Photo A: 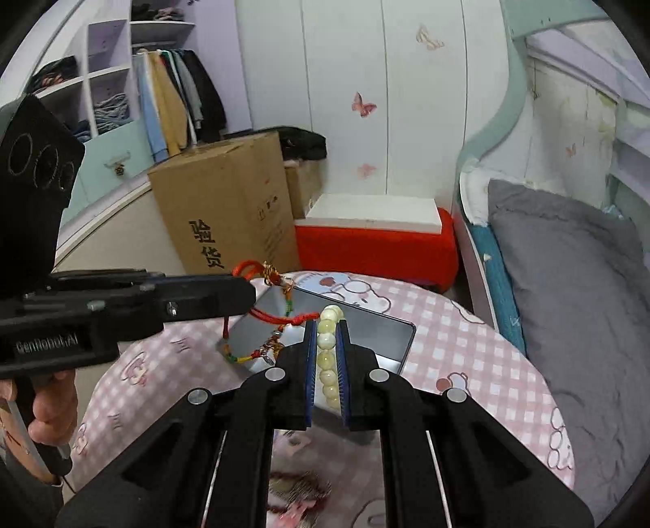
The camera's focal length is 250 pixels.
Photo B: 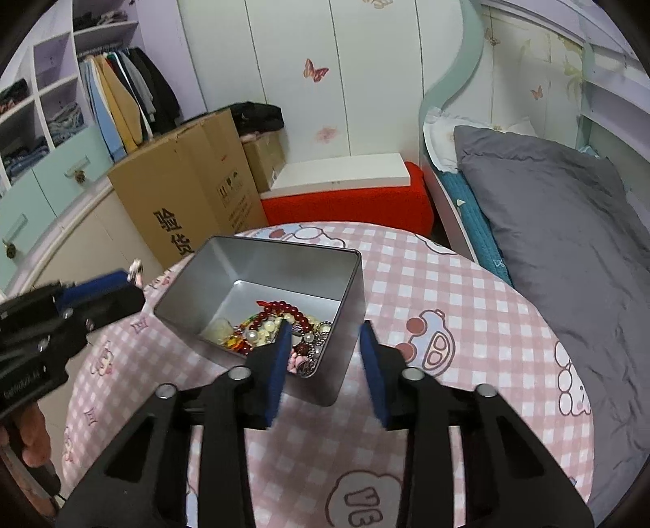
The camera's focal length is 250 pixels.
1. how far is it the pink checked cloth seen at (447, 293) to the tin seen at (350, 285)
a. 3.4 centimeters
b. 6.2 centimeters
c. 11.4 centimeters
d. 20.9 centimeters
c. 11.4 centimeters
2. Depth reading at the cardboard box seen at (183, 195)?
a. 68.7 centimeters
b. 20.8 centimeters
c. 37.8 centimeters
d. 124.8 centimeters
a. 68.7 centimeters
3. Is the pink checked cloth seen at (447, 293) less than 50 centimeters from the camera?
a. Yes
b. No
a. Yes
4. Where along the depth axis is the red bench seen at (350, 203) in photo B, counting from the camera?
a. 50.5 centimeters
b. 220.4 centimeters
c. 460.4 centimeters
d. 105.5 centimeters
d. 105.5 centimeters
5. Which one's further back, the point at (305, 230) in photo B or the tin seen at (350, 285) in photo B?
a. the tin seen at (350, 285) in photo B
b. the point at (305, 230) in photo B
b. the point at (305, 230) in photo B
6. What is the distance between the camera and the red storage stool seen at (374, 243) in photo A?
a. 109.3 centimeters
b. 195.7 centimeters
a. 109.3 centimeters
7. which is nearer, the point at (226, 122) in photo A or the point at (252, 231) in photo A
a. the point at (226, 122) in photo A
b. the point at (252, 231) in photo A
b. the point at (252, 231) in photo A
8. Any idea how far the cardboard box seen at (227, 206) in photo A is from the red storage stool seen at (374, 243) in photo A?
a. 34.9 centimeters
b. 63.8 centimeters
b. 63.8 centimeters
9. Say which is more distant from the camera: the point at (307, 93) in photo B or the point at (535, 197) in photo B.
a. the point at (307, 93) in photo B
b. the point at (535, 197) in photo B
a. the point at (307, 93) in photo B
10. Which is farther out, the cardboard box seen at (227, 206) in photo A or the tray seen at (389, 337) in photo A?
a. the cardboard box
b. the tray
a. the cardboard box
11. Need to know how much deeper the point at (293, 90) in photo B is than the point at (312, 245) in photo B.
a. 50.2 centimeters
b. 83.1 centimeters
b. 83.1 centimeters
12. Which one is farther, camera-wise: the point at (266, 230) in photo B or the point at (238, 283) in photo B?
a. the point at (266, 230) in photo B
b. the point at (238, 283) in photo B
a. the point at (266, 230) in photo B
